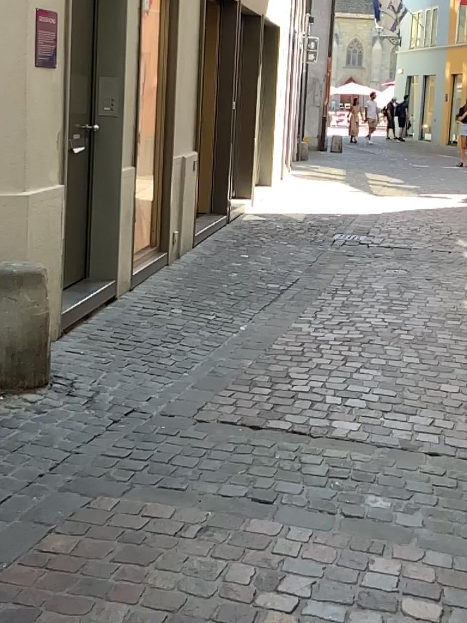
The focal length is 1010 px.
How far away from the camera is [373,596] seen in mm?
2911

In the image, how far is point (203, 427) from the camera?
429cm

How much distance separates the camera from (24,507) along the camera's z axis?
3.40 metres

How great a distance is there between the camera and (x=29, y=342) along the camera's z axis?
458 cm

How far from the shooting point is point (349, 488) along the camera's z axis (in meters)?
3.70

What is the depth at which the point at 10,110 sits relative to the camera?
4.71 m

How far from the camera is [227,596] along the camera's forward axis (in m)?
2.87

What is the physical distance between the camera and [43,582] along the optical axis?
9.53ft
